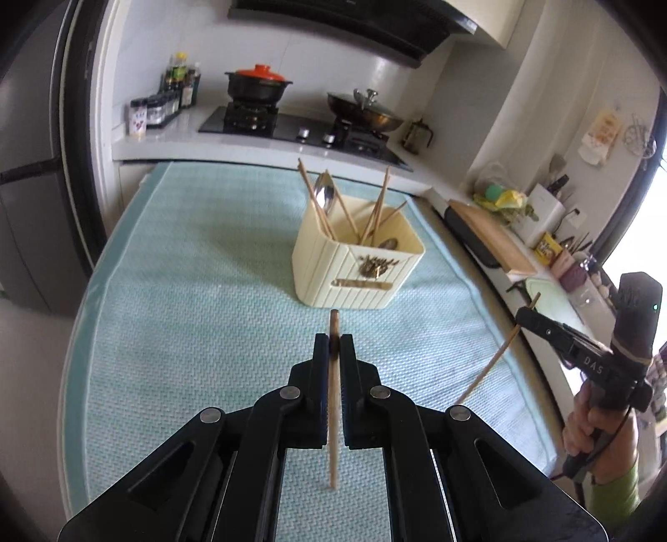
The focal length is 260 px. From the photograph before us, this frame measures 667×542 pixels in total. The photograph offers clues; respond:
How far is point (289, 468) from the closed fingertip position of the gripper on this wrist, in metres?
0.197

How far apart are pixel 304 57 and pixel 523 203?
1.118 meters

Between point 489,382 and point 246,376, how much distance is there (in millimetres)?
408

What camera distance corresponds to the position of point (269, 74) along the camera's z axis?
2.164ft

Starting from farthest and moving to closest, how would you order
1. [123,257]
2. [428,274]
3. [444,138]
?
[444,138] > [428,274] > [123,257]

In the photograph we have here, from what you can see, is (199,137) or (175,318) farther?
(199,137)

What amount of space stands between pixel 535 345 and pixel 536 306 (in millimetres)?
92

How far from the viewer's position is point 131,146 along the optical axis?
47.4 centimetres

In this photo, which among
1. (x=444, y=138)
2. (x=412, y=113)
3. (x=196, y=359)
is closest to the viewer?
(x=196, y=359)

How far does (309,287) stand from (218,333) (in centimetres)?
13.9

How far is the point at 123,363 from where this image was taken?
22.3 centimetres

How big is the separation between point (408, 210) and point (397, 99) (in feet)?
2.596

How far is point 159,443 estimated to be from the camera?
0.183 metres

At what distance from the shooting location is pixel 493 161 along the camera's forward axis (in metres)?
0.876

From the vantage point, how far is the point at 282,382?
28.8cm

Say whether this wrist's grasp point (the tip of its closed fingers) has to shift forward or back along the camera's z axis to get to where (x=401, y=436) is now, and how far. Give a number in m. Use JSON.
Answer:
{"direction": "back", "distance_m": 0.078}

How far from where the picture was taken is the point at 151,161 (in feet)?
1.749

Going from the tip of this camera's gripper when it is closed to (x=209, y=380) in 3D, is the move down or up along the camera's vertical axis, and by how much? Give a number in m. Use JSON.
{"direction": "down", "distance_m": 0.086}

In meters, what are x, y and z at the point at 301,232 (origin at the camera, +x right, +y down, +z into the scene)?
(-0.045, -0.067, 0.386)

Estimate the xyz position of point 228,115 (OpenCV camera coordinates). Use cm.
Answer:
(-34.8, -54.1, 69.5)

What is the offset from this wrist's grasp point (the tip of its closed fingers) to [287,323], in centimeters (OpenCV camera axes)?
(-6.2, 3.1, 22.0)

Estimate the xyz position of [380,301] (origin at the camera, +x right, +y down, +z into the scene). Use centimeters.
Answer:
(7.8, 4.0, 40.5)

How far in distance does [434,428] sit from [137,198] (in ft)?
2.002

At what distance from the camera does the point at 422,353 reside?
38.0cm

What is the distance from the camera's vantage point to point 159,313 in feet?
0.941

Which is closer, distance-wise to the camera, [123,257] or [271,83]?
[123,257]

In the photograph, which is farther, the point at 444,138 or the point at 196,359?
the point at 444,138
